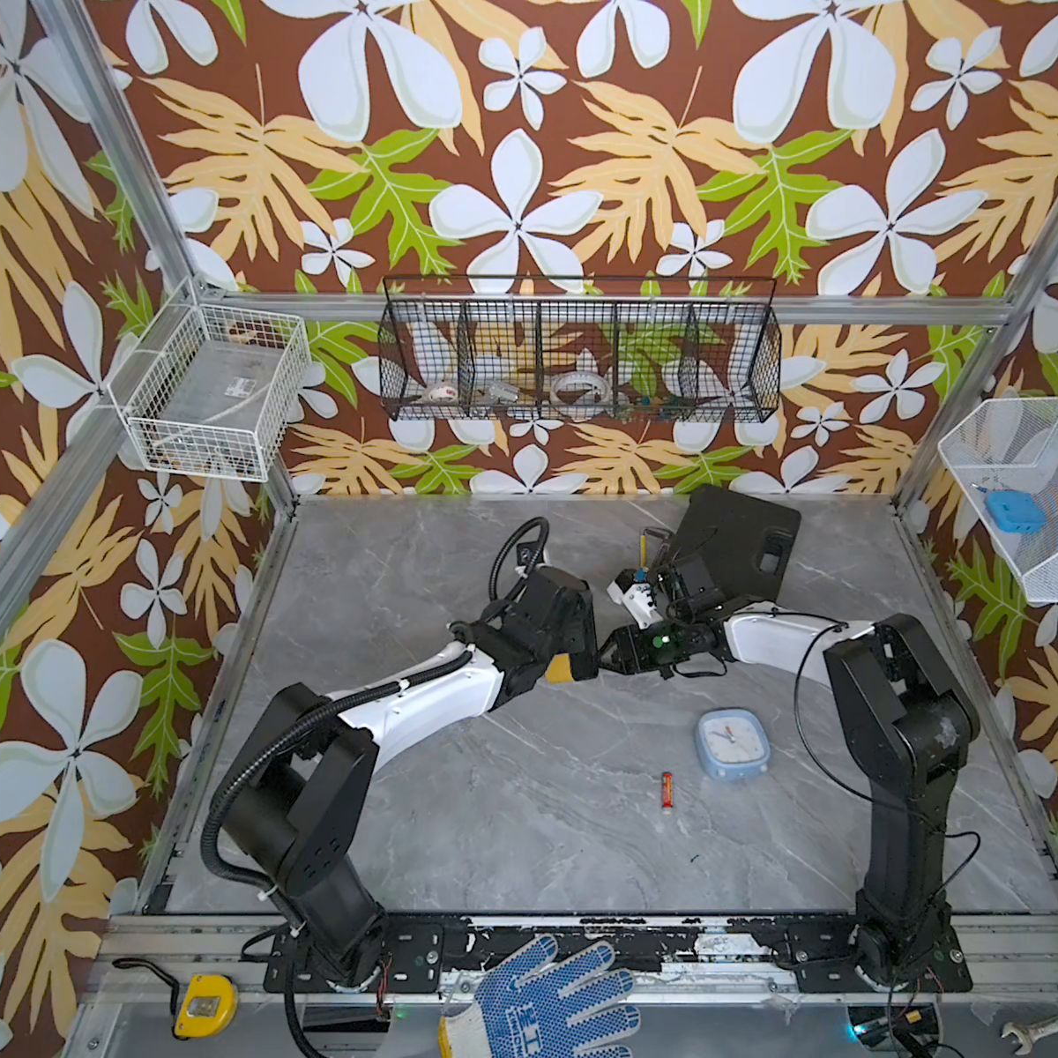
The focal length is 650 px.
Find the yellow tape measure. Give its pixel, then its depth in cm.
(209, 1004), 70.9 cm
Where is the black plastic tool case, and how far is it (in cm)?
(729, 544), 108.5 cm
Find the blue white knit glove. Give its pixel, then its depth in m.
(545, 1001), 0.726 m
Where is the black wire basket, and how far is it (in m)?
(465, 349), 0.984 m
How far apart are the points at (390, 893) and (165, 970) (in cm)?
25.9
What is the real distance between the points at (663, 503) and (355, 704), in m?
0.84
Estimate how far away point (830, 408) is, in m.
1.11
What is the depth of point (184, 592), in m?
0.94
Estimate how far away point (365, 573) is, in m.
1.11
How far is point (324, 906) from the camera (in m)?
0.57
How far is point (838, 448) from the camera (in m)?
1.18
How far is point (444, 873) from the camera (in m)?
0.82
